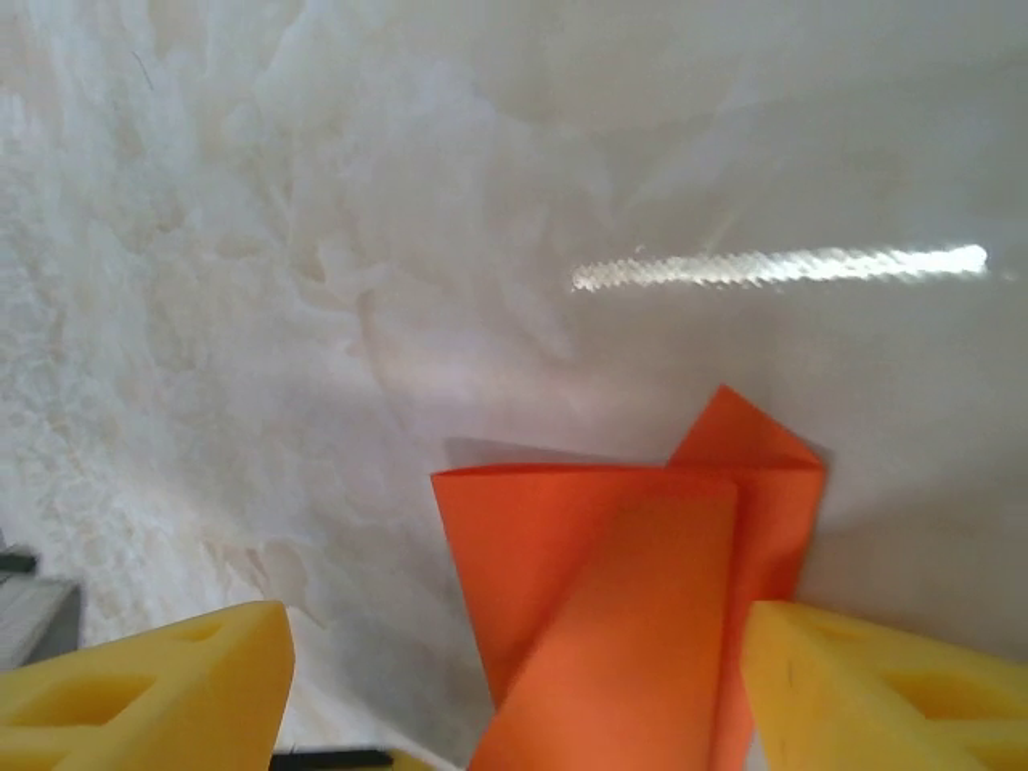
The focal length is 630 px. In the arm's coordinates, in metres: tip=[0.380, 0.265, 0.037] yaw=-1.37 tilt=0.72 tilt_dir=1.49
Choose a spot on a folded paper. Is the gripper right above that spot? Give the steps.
Folded paper: pixel (619, 579)
Where the gripper would land: (582, 583)
Gap right in the image ≈ 0.007 m
Gap up in the image ≈ 0.003 m
Image right, in the arm's axes = (cos(yaw), sin(yaw)) = (cos(-1.37), sin(-1.37)) = (0.199, -0.980)
Image up, in the arm's axes = (-sin(yaw), cos(yaw)) = (0.980, 0.199)
Move = gap right · image right + gap up · image up = 0.007 · (0.199, -0.980) + 0.003 · (0.980, 0.199) = (0.004, -0.006) m
Goal = tip + move = (0.380, 0.265) + (0.004, -0.006) = (0.384, 0.259) m
Distance to move = √(0.004² + (-0.006)²) = 0.007 m
Lined up (within 0.02 m)? 0.007 < 0.02, so yes
